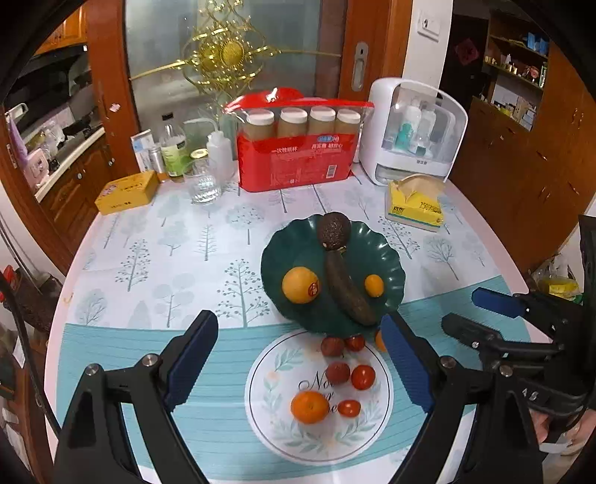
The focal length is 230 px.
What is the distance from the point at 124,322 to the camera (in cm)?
30.1

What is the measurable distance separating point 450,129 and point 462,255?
12.88 inches

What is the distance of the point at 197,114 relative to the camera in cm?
53.4

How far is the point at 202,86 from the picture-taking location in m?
0.473

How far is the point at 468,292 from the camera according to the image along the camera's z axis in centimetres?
36.9

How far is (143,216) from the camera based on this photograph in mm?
467

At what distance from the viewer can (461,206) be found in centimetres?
56.0

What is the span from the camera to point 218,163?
51.7cm

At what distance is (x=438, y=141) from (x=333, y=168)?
31.0cm

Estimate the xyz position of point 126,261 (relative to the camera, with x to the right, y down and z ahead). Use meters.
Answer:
(-0.352, 0.020, 0.380)

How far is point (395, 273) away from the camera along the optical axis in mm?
373

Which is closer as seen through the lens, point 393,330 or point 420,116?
point 393,330

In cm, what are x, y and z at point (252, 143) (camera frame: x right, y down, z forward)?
(-8.7, -21.5, 40.9)

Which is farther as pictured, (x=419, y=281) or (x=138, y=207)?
(x=138, y=207)

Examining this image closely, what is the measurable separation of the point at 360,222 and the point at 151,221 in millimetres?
466

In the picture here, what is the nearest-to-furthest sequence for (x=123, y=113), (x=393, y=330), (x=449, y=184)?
(x=393, y=330)
(x=123, y=113)
(x=449, y=184)

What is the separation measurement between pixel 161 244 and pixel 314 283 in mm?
325

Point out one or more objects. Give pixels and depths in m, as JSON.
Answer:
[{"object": "mandarin", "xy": [309, 407], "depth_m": 0.224}, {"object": "table", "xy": [156, 238], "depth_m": 0.424}]
